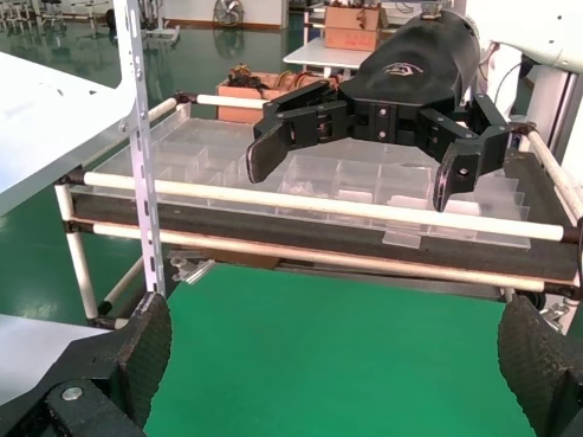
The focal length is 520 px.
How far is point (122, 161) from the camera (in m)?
1.102
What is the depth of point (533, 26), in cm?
51.6
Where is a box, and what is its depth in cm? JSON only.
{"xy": [355, 25], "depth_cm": 331.3}
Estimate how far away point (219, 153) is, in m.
1.261
